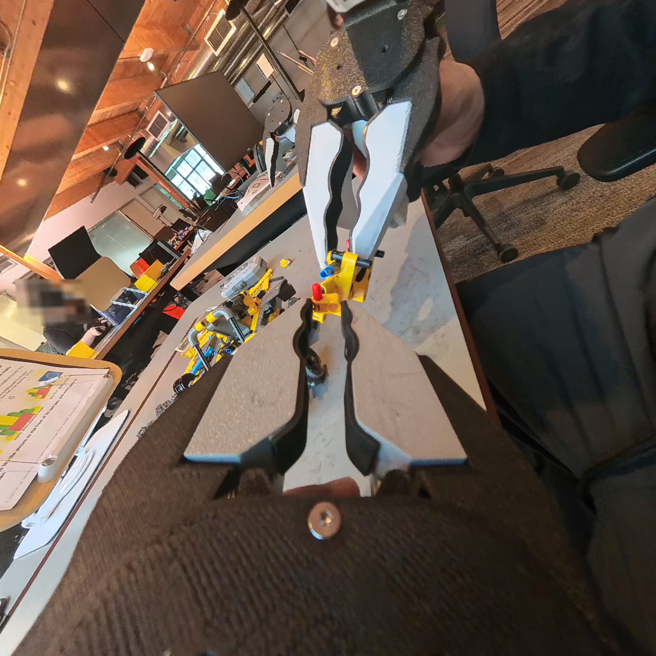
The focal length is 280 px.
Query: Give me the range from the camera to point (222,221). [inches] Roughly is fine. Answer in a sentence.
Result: The camera is 40 inches from point (222,221).
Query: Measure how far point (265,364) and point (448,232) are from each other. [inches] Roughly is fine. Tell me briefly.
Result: Around 61 inches, point to point.
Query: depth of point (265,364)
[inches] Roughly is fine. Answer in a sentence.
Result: It's 4 inches away.
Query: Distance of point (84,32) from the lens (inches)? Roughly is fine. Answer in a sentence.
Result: Its depth is about 116 inches.
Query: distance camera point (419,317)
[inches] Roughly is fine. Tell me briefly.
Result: Looks like 8 inches.
